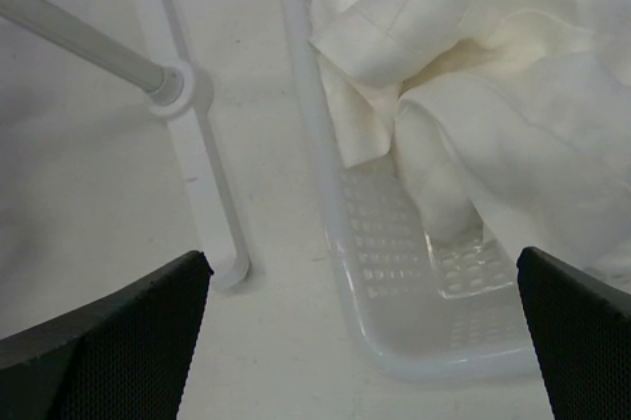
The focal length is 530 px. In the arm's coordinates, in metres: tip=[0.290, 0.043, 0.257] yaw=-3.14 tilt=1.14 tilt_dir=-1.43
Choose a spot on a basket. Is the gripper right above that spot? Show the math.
Basket: at (432, 310)
Spot straight below the gripper: (465, 287)
Error right in the picture ~ -0.019 m
Error up in the picture ~ -0.016 m
Picture right, in the arm's axes = (cos(yaw), sin(yaw)) = (cos(-3.14), sin(-3.14)) = (-1.000, -0.002)
Picture up, in the arm's axes = (-sin(yaw), cos(yaw)) = (0.002, -1.000)
Move = error right * picture right + error up * picture up = -0.019 * (-1.000, -0.002) + (-0.016) * (0.002, -1.000) = (0.019, 0.016) m
Target = tip + move = (0.290, 0.043) + (0.019, 0.016) = (0.309, 0.059) m
Distance to move = sqrt(0.019**2 + 0.016**2) = 0.025 m
Lined up (within 0.02 m)? 0.025 >= 0.02, so no
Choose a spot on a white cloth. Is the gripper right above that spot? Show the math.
White cloth: at (500, 35)
Spot straight below the gripper: (465, 287)
Error right in the picture ~ 0.037 m
Error up in the picture ~ 0.144 m
Picture right, in the arm's axes = (cos(yaw), sin(yaw)) = (cos(-3.14), sin(-3.14)) = (-1.000, -0.002)
Picture up, in the arm's axes = (-sin(yaw), cos(yaw)) = (0.002, -1.000)
Move = error right * picture right + error up * picture up = 0.037 * (-1.000, -0.002) + 0.144 * (0.002, -1.000) = (-0.037, -0.144) m
Target = tip + move = (0.290, 0.043) + (-0.037, -0.144) = (0.253, -0.101) m
Distance to move = sqrt((-0.037)**2 + (-0.144)**2) = 0.149 m
Lined up (within 0.02 m)? 0.149 >= 0.02, so no
